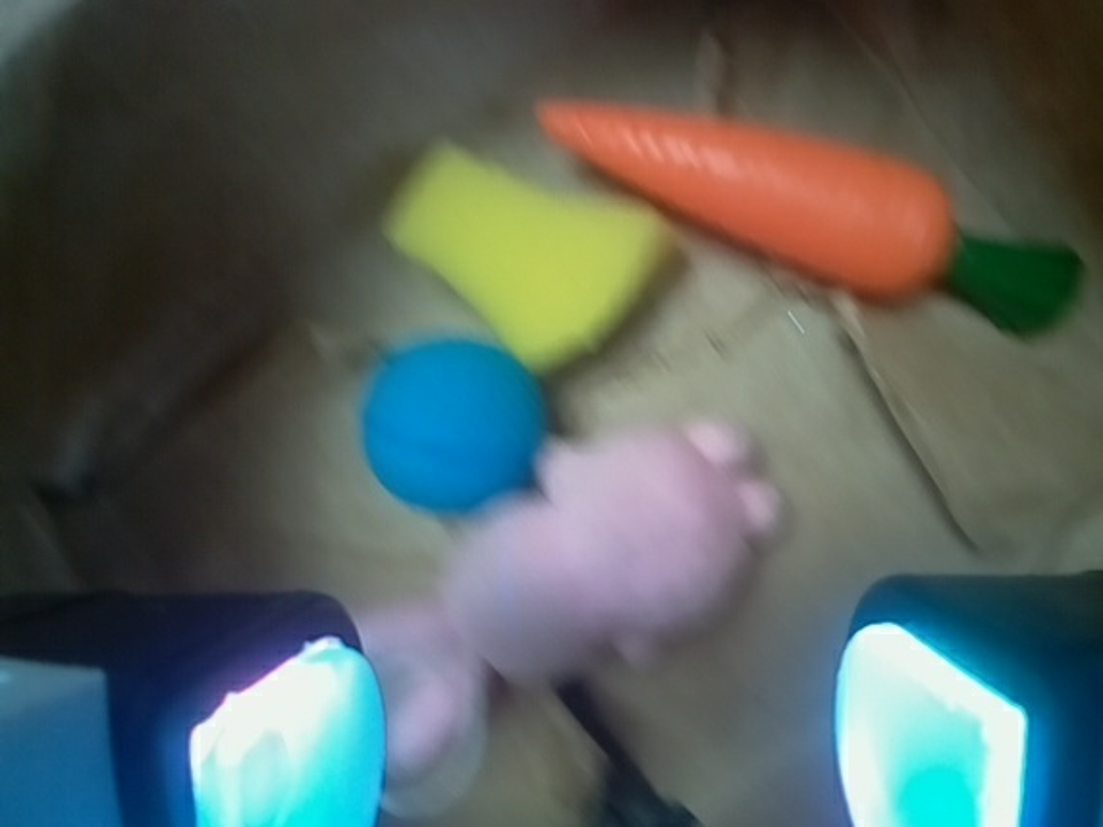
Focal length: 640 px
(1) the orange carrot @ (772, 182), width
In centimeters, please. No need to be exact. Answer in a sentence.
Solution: Side to side, the width of the orange carrot @ (772, 182) is about 3 cm.
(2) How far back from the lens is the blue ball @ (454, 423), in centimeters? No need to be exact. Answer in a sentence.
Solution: The estimated depth of the blue ball @ (454, 423) from the camera is 13 cm.
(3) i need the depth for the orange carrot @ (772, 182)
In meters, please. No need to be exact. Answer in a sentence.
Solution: Relative to the camera, the orange carrot @ (772, 182) sits at a depth of 0.14 m.
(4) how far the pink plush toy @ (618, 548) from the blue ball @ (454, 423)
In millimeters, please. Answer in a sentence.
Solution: In the real scene, the pink plush toy @ (618, 548) and the blue ball @ (454, 423) are separated by 42 mm, point to point.
